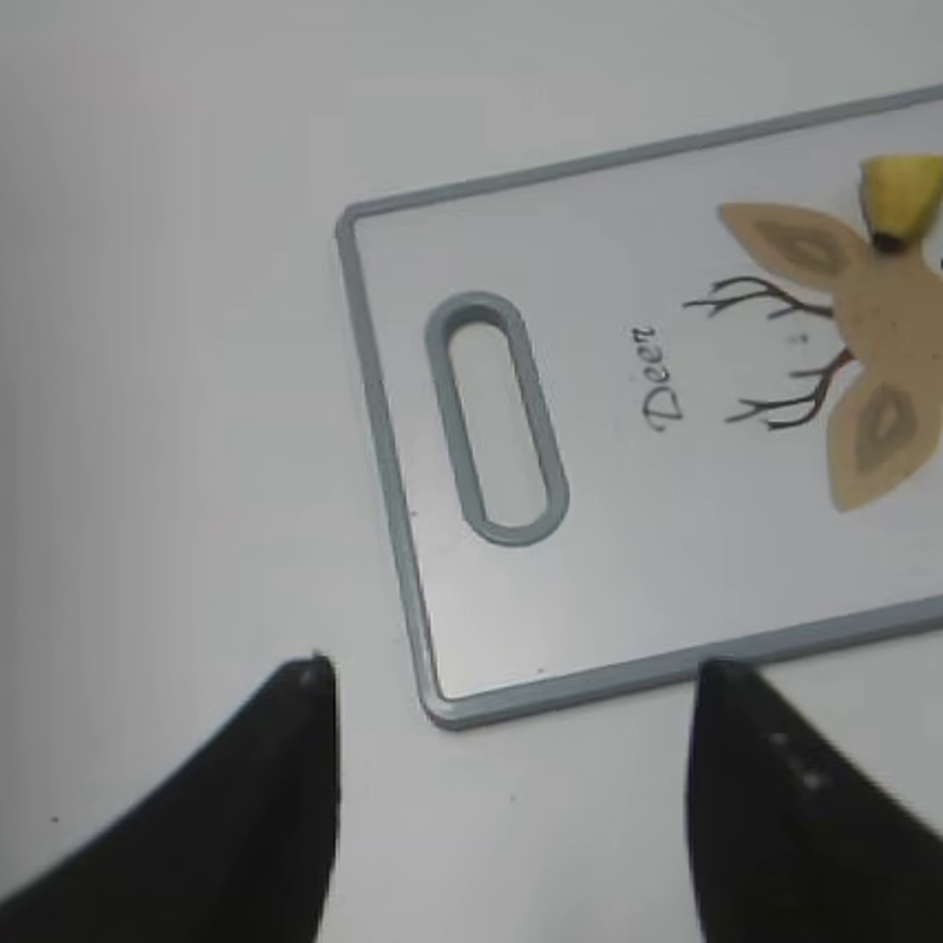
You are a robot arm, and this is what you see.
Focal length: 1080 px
The cutting board at (506,553): still ahead of the fingertips after they advance 100 millimeters in the direction they face?
Options: No | Yes
Yes
